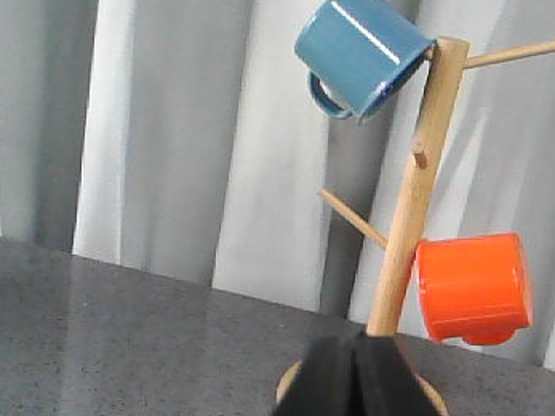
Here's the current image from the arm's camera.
The spot at 479,104 lies at roughly 614 mm from the camera.
The actual distance between the spot at 421,151 and the spot at 261,88 is close to 216 mm.
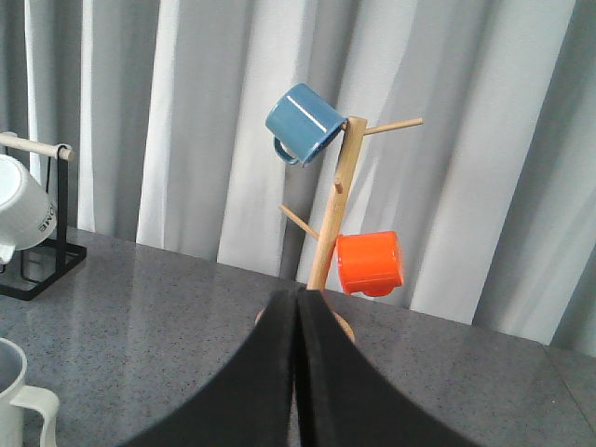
The spot at 43,370 lies at roughly 460 mm from the camera.
The actual distance between the spot at 383,271 and the spot at 433,335 is close to 197 mm.
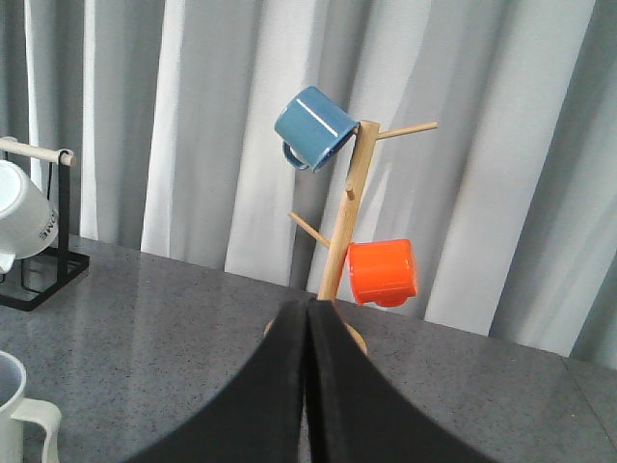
The spot at 518,201 lies at roughly 614 mm from the camera.
The actual distance between the spot at 213,90 and the spot at 518,201 is close to 435 mm.
